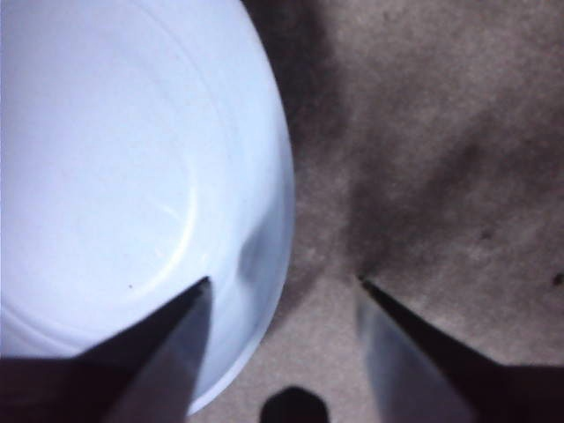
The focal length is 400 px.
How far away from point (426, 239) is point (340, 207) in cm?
3.1

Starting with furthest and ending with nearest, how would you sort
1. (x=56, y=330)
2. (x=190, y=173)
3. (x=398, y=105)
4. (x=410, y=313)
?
(x=56, y=330) → (x=190, y=173) → (x=398, y=105) → (x=410, y=313)

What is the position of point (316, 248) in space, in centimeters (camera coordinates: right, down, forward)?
(1.0, 1.4, 14.5)

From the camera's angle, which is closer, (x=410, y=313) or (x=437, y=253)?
(x=410, y=313)

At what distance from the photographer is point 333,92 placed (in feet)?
0.430

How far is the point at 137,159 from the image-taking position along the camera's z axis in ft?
0.510

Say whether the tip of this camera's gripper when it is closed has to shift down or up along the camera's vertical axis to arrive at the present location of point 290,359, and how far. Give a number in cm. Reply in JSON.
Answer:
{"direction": "down", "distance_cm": 3.4}

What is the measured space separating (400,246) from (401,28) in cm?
6.9

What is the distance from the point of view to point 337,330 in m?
0.149

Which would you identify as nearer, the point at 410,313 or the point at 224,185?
the point at 410,313

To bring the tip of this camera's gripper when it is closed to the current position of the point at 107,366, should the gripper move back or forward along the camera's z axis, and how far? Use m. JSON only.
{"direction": "back", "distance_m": 0.067}

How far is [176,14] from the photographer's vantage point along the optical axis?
13.3 cm

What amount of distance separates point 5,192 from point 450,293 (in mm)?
189

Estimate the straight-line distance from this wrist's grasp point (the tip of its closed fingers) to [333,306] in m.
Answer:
0.024

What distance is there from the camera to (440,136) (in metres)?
0.125

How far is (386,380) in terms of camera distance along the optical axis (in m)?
0.105

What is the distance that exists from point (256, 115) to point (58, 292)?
128 millimetres

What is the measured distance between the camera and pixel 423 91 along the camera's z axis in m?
0.124

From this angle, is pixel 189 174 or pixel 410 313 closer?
pixel 410 313

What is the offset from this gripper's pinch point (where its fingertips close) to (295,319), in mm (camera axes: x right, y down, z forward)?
(3, 16, 19)

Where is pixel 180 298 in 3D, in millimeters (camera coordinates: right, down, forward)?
(-30, 24, 110)

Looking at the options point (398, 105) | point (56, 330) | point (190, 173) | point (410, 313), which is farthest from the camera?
point (56, 330)

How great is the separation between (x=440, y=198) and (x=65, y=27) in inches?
5.93

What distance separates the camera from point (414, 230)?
0.438ft

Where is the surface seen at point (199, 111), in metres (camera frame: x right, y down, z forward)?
(-0.032, -0.035, 0.142)

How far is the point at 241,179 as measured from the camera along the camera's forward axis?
137 millimetres
